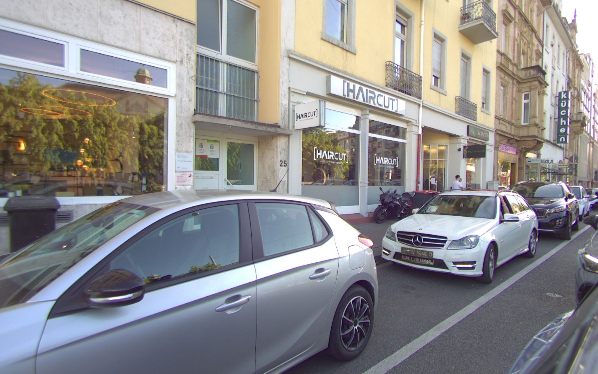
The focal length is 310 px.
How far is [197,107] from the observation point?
716 cm

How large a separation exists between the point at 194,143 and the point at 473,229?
5.25 meters

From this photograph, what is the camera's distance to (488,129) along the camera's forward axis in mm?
16928

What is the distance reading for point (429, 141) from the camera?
15.4 metres

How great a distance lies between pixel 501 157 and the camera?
18.6 meters

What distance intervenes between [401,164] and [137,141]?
30.2ft

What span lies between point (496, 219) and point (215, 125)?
18.9 feet

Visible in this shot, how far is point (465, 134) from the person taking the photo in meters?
15.0

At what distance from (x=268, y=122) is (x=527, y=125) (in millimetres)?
21172

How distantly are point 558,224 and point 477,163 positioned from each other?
33.3 feet

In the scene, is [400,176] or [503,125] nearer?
[400,176]

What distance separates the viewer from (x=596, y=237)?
12.3 feet

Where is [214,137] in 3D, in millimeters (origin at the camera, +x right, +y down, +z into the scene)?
(-1957, -1067, 7513)

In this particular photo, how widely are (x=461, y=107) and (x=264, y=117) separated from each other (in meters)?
11.1

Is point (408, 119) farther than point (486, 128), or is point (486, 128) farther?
point (486, 128)

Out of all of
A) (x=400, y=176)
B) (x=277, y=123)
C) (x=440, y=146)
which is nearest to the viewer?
(x=277, y=123)

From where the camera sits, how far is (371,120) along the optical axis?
486 inches

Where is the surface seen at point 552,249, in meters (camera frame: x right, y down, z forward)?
(6.04, 1.49, 7.24)

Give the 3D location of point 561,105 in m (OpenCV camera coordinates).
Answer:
(26.26, -7.37, 30.48)

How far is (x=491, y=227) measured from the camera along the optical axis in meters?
5.05

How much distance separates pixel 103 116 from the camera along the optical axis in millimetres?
11699

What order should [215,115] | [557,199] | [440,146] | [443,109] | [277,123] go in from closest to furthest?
[215,115], [277,123], [557,199], [443,109], [440,146]

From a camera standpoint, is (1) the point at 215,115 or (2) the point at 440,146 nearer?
(1) the point at 215,115
